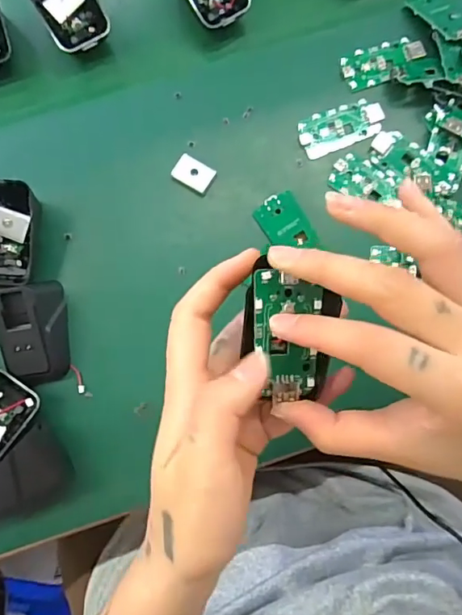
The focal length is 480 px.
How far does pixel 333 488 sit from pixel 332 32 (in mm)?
385

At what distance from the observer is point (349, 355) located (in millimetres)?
197

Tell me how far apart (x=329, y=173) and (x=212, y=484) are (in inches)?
9.92

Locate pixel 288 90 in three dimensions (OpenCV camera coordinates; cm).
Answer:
(4.5, -16.7, 37.1)

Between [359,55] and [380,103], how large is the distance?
4.4 centimetres

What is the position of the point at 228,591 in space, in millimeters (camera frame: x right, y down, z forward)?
(-1, 210, 354)

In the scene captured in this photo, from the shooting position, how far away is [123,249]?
0.357 metres

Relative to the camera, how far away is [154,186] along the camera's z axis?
14.08 inches

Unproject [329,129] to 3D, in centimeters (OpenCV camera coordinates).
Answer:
(7.4, -13.5, 36.4)

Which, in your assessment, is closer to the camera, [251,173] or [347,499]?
[251,173]

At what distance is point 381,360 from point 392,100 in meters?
0.262

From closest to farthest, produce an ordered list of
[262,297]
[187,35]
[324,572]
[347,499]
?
[262,297], [324,572], [187,35], [347,499]

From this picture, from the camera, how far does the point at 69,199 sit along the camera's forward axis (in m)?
0.358

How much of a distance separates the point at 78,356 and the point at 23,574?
72.0 cm

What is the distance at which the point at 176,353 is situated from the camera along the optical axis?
0.220 m

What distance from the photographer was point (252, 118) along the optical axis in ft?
1.204

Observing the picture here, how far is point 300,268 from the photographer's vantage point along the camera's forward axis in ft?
0.657

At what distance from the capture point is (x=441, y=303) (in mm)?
189

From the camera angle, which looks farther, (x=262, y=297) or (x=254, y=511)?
(x=254, y=511)

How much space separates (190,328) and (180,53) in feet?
0.857

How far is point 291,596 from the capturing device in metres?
0.326

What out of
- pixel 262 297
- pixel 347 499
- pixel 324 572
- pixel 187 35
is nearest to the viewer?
pixel 262 297
